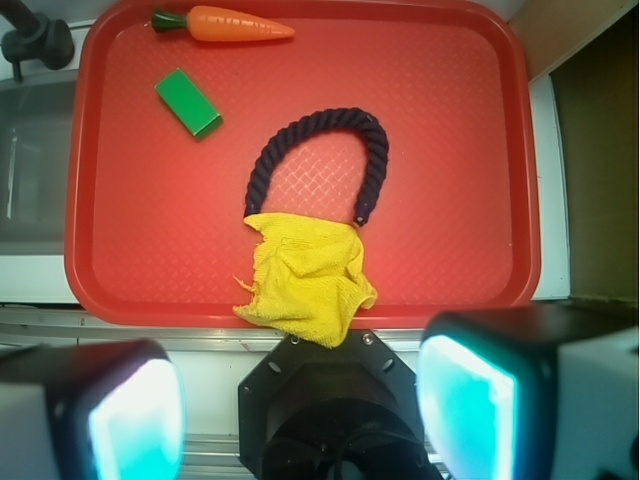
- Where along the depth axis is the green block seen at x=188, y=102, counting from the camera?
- ~27.6 centimeters.
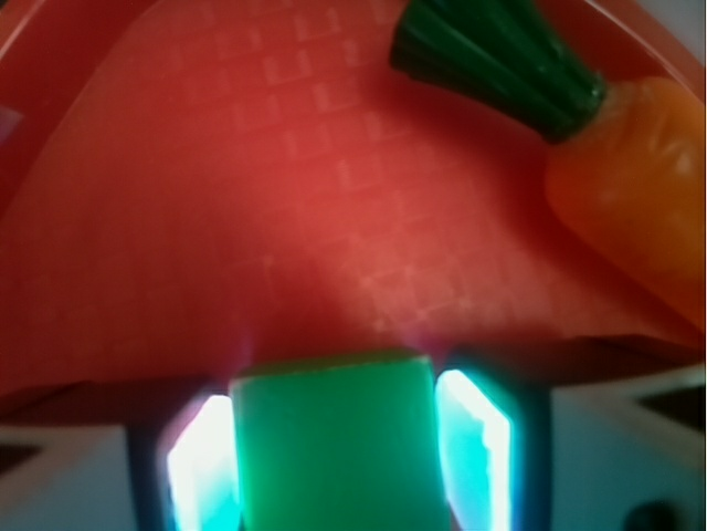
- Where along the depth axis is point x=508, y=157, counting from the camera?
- ~6.8 centimeters.
